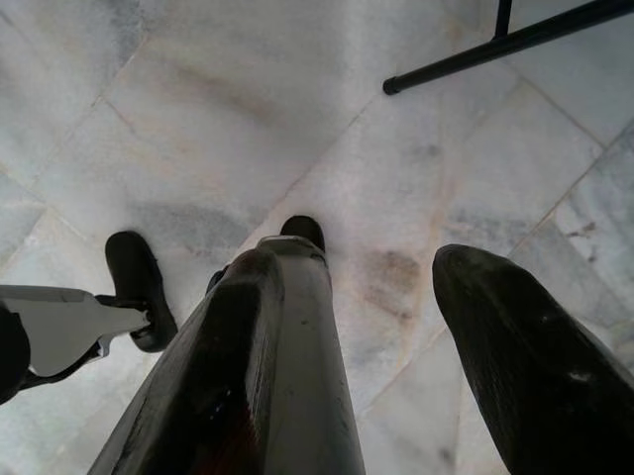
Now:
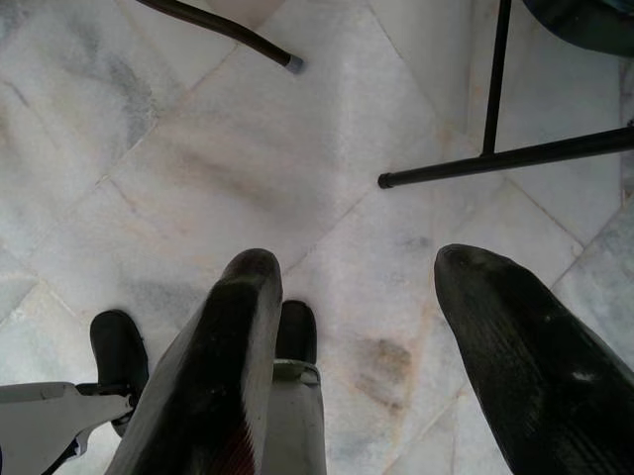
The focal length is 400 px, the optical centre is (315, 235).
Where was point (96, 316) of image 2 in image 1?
[109, 237]
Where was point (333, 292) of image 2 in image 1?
[339, 206]
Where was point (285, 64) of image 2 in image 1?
out of view
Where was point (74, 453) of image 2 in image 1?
[98, 354]
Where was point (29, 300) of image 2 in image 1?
[40, 226]
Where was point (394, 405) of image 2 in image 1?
[404, 315]
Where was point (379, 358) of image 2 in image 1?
[388, 270]
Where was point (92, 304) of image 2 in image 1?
[102, 227]
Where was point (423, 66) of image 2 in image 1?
out of view
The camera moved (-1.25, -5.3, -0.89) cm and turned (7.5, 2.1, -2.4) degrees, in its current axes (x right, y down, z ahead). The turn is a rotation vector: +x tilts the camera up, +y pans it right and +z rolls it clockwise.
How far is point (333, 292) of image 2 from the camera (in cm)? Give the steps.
Same point in image 1: (339, 206)
Lens distortion: small
Corrected for the turn = (339, 206) rotated by (-7.5, -2.1, 2.4) degrees = (324, 259)
Parallax in y = 259 - 292 = -33 px
Pixels from centre = 259 - 235 = 24 px
Depth = (focal length * move down - pixels from centre * move ahead) / parallax = (400 * (-5.3) - 24 * (-0.89)) / (-33) = (-2120 - (-21.36)) / (-33) = -2098.64 / (-33) = 63.6 cm
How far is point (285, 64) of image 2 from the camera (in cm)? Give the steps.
Same point in image 1: out of view, so can't triangulate
Depth: about 63.1 cm
